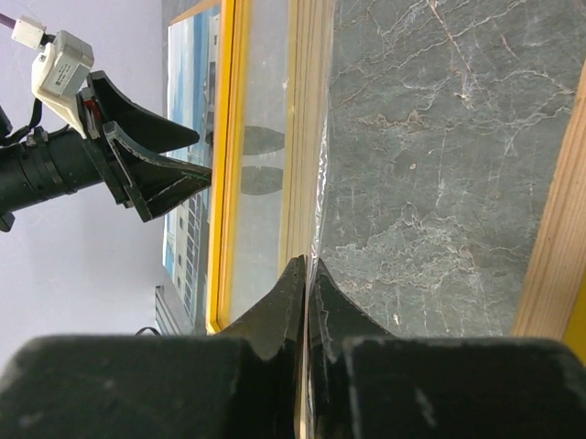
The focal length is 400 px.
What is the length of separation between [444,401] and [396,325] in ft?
0.565

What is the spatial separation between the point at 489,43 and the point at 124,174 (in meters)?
0.324

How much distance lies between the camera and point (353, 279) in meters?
0.223

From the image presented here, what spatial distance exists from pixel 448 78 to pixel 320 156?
0.104m

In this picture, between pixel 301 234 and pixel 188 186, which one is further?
pixel 188 186

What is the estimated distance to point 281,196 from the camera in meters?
0.301

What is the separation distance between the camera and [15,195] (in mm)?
363

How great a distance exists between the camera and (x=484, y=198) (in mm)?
147

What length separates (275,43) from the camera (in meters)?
0.301

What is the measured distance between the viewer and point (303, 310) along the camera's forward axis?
95 millimetres

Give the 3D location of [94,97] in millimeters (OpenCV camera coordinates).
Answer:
(-181, -112, 369)

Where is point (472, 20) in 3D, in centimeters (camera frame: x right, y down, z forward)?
(6.9, -7.7, 14.9)

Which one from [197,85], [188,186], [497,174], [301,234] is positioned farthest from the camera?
[197,85]

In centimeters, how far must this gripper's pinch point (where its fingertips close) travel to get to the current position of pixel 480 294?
6.9

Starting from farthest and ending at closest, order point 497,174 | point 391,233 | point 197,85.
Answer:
point 197,85
point 391,233
point 497,174

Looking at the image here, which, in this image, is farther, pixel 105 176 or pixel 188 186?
pixel 188 186

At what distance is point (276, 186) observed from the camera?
309mm

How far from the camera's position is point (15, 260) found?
73.3cm

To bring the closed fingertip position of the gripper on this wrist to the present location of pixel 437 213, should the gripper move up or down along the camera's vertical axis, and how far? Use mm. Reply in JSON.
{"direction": "up", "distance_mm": 20}

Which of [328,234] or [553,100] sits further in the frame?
[328,234]

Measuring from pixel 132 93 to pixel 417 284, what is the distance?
2.434ft

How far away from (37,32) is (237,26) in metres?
0.159

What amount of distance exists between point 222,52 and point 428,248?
279mm

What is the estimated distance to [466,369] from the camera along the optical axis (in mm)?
32

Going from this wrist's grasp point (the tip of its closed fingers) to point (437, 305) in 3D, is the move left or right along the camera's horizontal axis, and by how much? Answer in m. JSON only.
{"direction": "right", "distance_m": 0.058}

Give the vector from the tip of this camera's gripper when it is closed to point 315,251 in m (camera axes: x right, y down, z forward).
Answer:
(0.010, 0.004, 0.111)

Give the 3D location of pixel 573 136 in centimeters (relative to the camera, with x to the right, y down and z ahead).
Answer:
(8.6, -2.5, 11.6)
